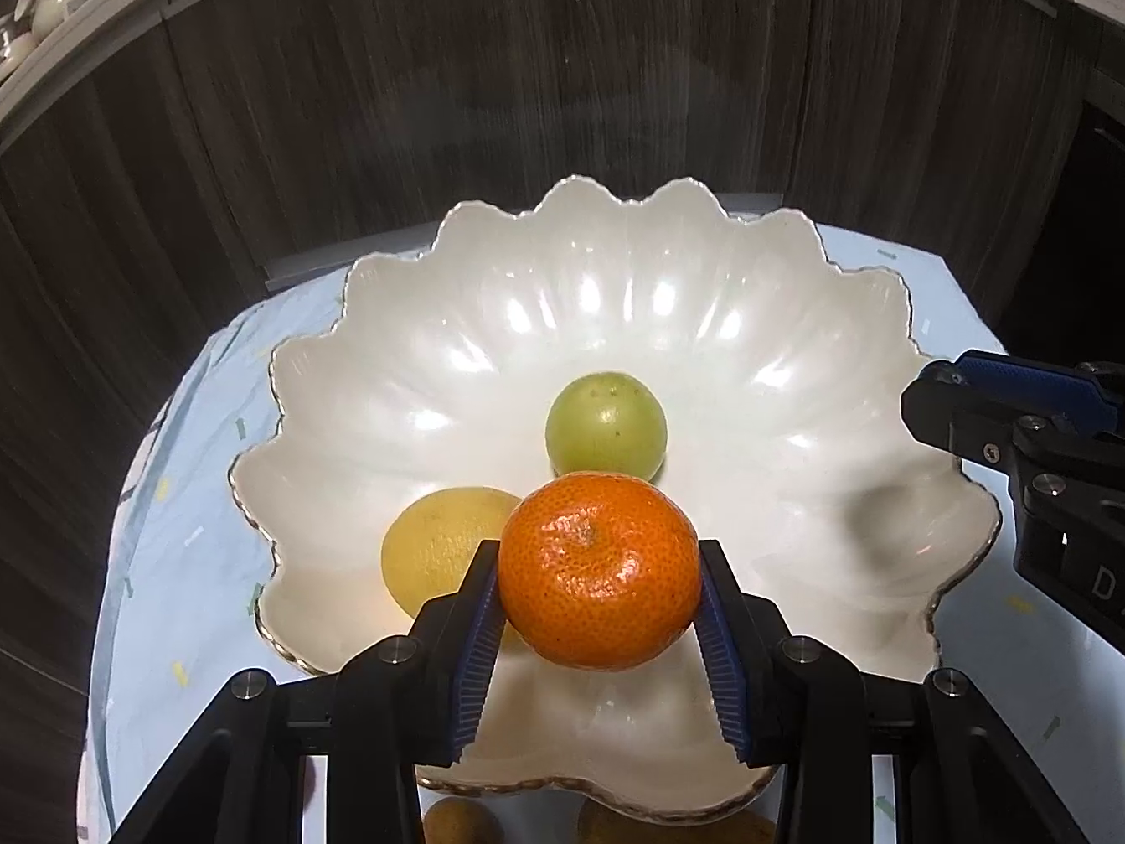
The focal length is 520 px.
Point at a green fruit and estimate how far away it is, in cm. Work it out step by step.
Location: (606, 422)
Endpoints: (546, 421), (667, 429)
Span in the image = √((667 - 546)² + (429 - 421)²) = 121 px
Physical span ≈ 4.6 cm
Distance = focal length · physical span / span in the image = 520 · 4.6 / 121 = 19.8 cm
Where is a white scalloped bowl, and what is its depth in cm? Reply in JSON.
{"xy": [771, 355], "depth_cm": 24.6}
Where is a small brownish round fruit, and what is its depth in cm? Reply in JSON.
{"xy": [461, 833], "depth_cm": 11.9}
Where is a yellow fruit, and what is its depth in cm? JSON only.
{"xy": [436, 544], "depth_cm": 14.4}
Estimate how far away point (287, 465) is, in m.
0.172
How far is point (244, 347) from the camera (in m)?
0.289
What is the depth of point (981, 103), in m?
0.380
